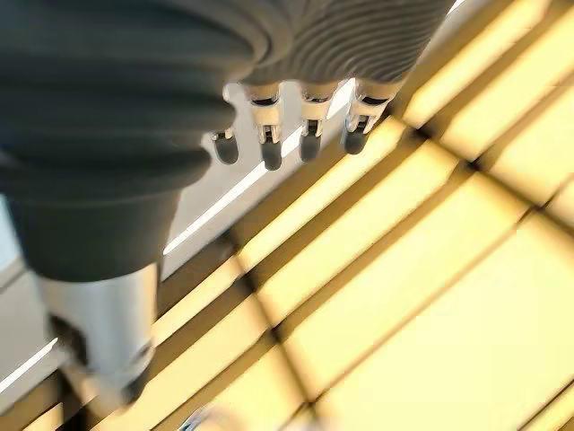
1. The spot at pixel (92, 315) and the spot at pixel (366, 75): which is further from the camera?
spot at pixel (366, 75)
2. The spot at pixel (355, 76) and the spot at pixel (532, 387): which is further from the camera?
spot at pixel (532, 387)
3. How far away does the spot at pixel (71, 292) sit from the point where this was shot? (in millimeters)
65
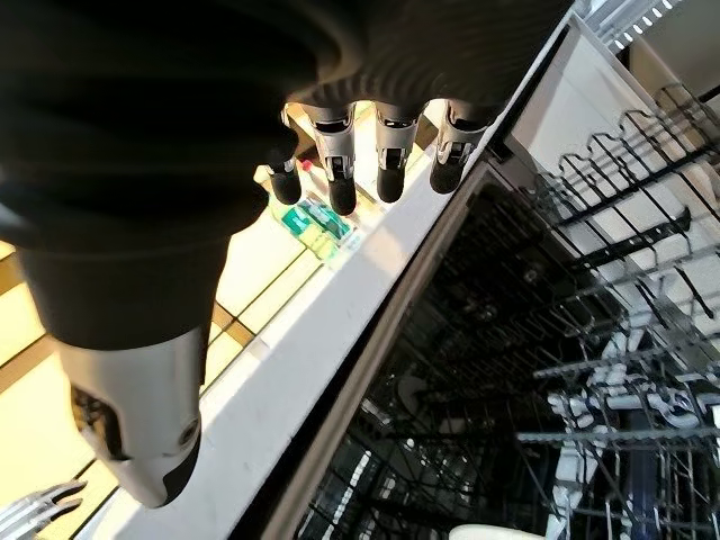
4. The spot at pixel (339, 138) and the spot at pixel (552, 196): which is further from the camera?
spot at pixel (552, 196)
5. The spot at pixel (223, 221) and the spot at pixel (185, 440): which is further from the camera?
spot at pixel (185, 440)
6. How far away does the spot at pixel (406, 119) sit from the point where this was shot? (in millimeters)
141
